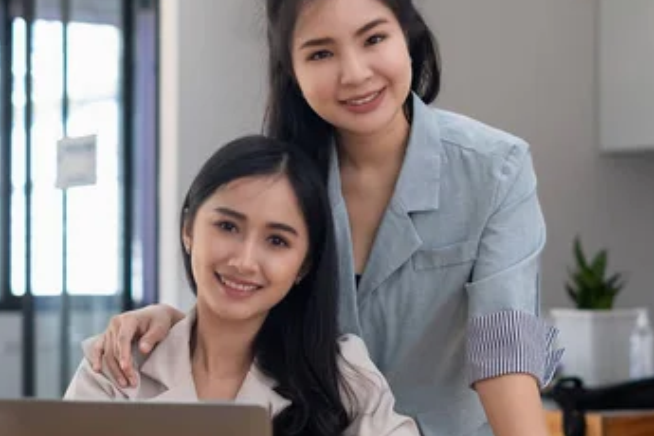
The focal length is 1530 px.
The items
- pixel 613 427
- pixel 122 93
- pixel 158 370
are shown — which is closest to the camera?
pixel 158 370

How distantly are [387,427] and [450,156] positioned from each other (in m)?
0.43

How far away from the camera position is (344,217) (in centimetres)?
209

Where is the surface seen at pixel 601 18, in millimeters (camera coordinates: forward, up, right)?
(4896, 642, 882)

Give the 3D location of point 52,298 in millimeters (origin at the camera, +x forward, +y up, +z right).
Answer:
(5117, -267, -908)

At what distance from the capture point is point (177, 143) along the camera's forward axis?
4118 millimetres

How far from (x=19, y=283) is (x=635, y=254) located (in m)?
2.09

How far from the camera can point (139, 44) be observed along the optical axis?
466 cm

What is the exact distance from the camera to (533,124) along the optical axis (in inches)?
187

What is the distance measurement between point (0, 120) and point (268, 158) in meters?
3.85

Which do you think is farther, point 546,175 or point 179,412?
point 546,175

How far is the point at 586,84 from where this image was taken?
4.87 m

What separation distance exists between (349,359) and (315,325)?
0.21 ft

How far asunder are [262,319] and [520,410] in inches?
13.7

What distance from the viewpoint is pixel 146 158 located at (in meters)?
4.59

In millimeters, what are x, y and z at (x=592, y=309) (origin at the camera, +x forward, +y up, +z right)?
(4219, -255, 736)

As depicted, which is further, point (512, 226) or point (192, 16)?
point (192, 16)

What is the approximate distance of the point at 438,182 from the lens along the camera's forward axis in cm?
210

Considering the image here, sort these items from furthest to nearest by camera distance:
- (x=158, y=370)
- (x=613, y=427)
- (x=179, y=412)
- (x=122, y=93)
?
(x=122, y=93) > (x=613, y=427) > (x=158, y=370) > (x=179, y=412)

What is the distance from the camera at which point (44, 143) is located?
5.20 metres

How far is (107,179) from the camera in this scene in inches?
186

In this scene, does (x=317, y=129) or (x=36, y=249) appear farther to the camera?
(x=36, y=249)

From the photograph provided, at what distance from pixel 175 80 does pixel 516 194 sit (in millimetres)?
2163
